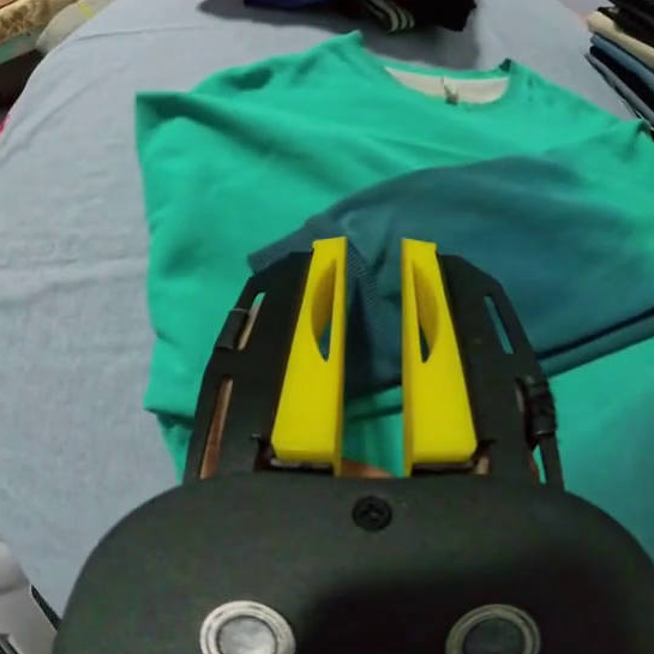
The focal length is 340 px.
viewer distance to the point at <411, 78>	308 millimeters
viewer distance to the point at <348, 10>	329 millimeters
the point at <210, 261> depth (from camera)	232 millimeters
the point at <143, 291> observed depth	243 millimeters
the point at <486, 232> observed depth	259 millimeters
farther from lens, the point at <348, 96> or the point at <432, 231>	the point at <348, 96>
